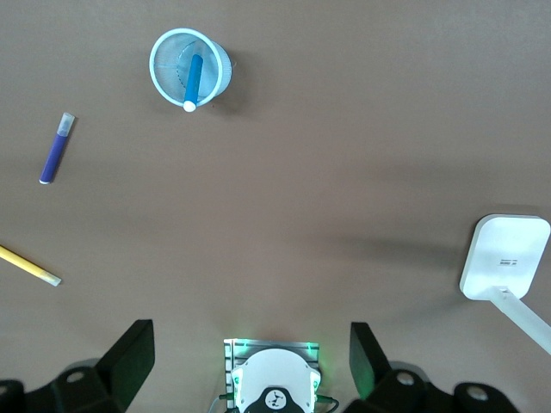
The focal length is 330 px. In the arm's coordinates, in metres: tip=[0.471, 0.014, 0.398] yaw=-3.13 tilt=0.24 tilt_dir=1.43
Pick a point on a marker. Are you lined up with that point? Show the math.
Marker: pixel (194, 80)
Where the gripper would land: (277, 157)
Error right in the image ~ -0.102 m
Error up in the image ~ 0.119 m
Image right, in the arm's axes = (cos(yaw), sin(yaw)) = (cos(-3.13), sin(-3.13)) = (-1.000, -0.012)
Image up, in the arm's axes = (-sin(yaw), cos(yaw)) = (0.012, -1.000)
Move = error right * image right + error up * image up = -0.102 * (-1.000, -0.012) + 0.119 * (0.012, -1.000) = (0.103, -0.118) m
New position = tip + move = (0.471, 0.014) + (0.103, -0.118) = (0.574, -0.104) m
Length of the move = sqrt(0.103**2 + (-0.118)**2) = 0.157 m
Lined up (within 0.02 m)? 0.157 >= 0.02, so no
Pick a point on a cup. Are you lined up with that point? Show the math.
Cup: pixel (165, 54)
Where the gripper would land: (277, 157)
Error right in the image ~ -0.142 m
Error up in the image ~ 0.152 m
Image right, in the arm's axes = (cos(yaw), sin(yaw)) = (cos(-3.13), sin(-3.13)) = (-1.000, -0.012)
Image up, in the arm's axes = (-sin(yaw), cos(yaw)) = (0.012, -1.000)
Move = error right * image right + error up * image up = -0.142 * (-1.000, -0.012) + 0.152 * (0.012, -1.000) = (0.144, -0.150) m
New position = tip + move = (0.471, 0.014) + (0.144, -0.150) = (0.615, -0.136) m
Length of the move = sqrt(0.144**2 + (-0.150)**2) = 0.208 m
Lined up (within 0.02 m)? 0.208 >= 0.02, so no
